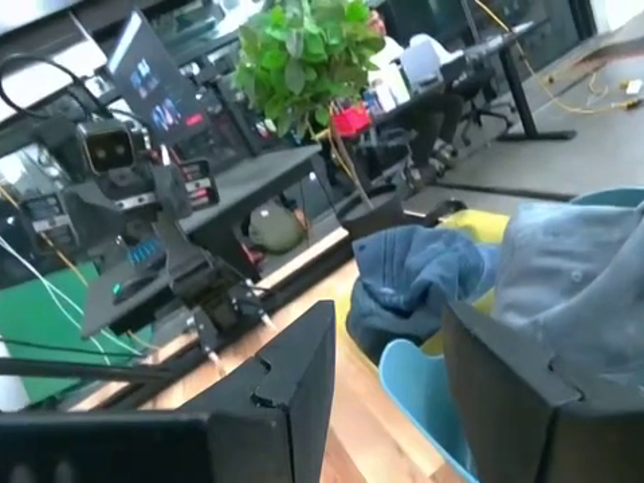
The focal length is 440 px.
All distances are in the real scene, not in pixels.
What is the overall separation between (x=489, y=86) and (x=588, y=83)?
93.4cm

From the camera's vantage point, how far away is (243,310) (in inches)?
31.27

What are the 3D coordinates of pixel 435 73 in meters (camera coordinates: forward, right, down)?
(2.778, 0.741, -1.098)

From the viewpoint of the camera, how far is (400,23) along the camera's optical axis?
3716mm

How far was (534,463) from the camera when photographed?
0.202 feet

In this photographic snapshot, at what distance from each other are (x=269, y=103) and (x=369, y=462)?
0.47m

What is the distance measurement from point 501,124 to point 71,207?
401.0cm

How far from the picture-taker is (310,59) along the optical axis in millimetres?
580

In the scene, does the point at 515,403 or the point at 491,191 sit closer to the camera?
the point at 515,403

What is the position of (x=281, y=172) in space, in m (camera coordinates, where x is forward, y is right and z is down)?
(1.261, -0.114, -0.198)

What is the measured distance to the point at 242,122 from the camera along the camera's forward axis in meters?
1.71

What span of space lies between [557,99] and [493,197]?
69.37 inches

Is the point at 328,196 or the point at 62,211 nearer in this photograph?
the point at 62,211

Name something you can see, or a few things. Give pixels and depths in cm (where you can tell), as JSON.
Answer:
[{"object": "grey hat", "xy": [641, 290], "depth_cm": 23.2}, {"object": "blue hat", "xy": [420, 275]}]

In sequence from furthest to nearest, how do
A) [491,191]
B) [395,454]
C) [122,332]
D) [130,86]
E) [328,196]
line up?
[328,196], [491,191], [130,86], [122,332], [395,454]

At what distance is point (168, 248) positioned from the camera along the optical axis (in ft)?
2.36

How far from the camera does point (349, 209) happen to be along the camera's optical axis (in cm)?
78.1

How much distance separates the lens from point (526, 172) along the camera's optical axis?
290.3cm
